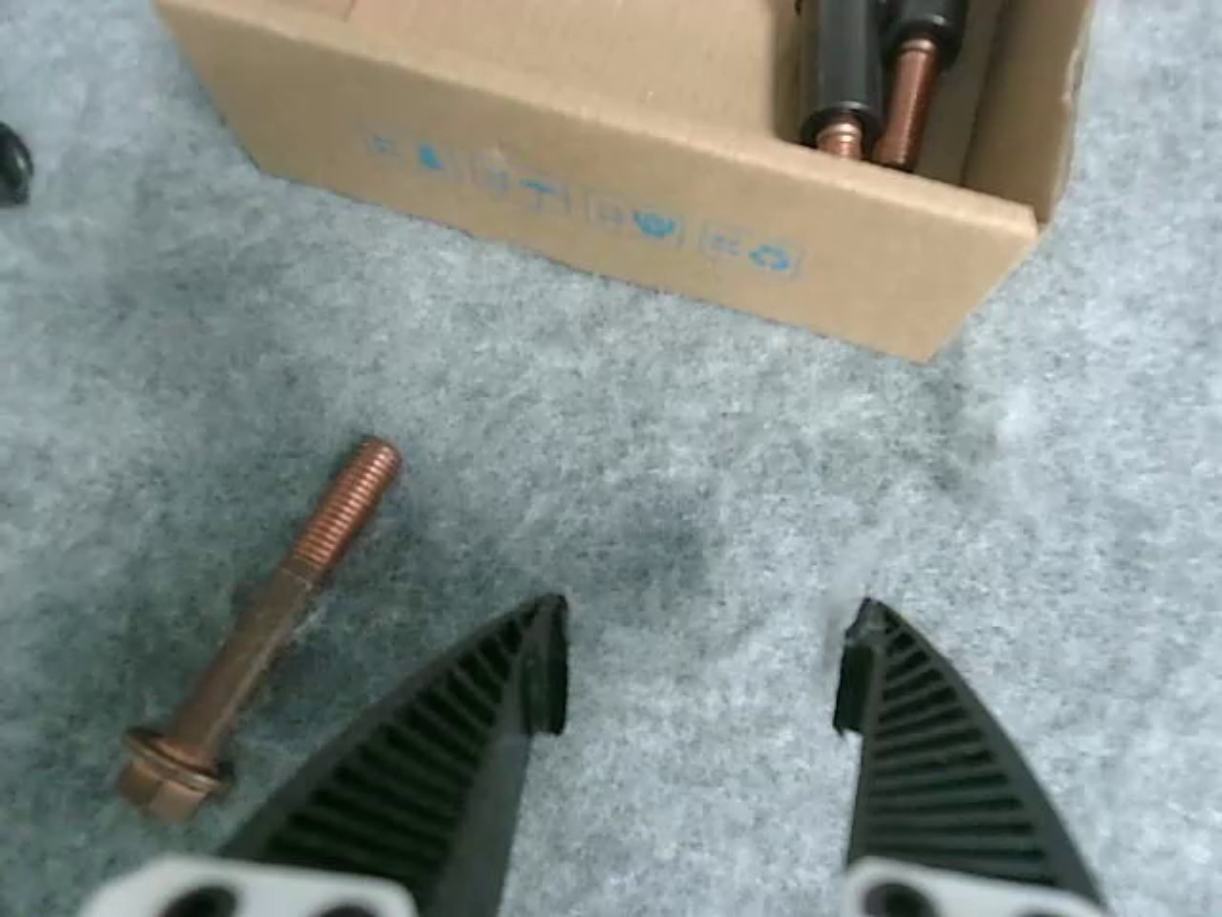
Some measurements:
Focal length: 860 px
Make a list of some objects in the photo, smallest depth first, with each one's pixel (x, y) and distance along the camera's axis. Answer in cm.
- black plastic part: [422, 791]; 9.0 cm
- black plastic part: [942, 784]; 9.0 cm
- cardboard box: [646, 142]; 13.9 cm
- copper flange bolt: [170, 772]; 14.4 cm
- copper flange bolt: [841, 138]; 18.2 cm
- black plastic part: [841, 56]; 18.3 cm
- black plastic part: [16, 159]; 18.4 cm
- copper flange bolt: [917, 67]; 18.8 cm

